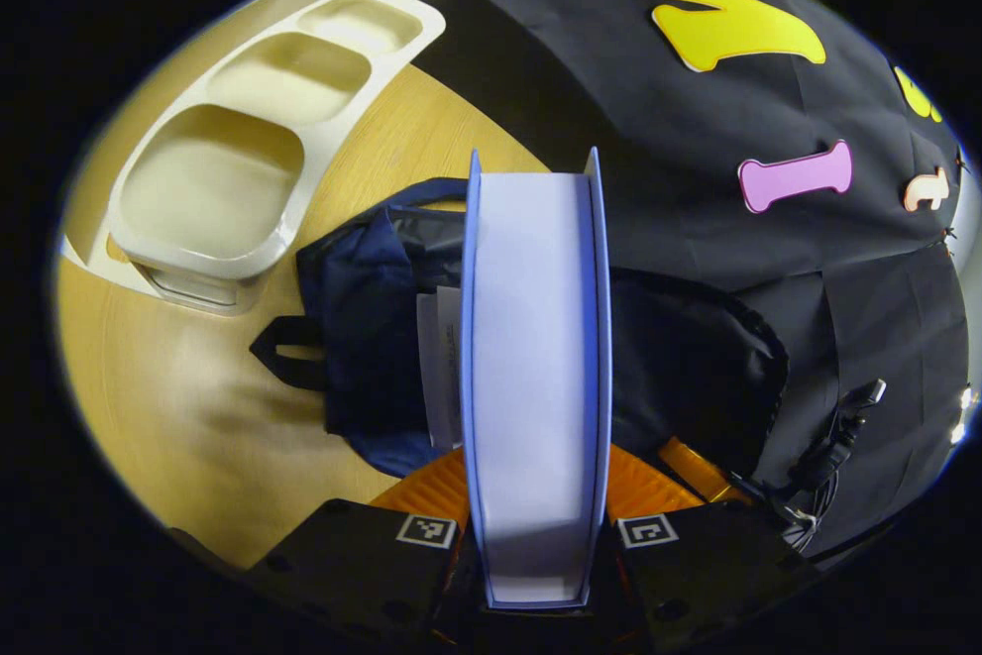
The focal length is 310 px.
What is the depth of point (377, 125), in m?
0.269
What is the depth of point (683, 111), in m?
0.361
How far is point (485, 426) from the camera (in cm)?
8.7
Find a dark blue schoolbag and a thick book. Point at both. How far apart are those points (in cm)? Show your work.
Dark blue schoolbag: at (369, 345), depth ≈ 23.3 cm
Thick book: at (534, 365), depth ≈ 9.1 cm
Difference in the image plane ≈ 13.9 cm
Depth difference = 23.3 − 9.1 = 14.2 cm
Straight-line distance = √(difference in the image plane² + depth difference²) = √(13.9² + 14.2²) = 19.9 cm
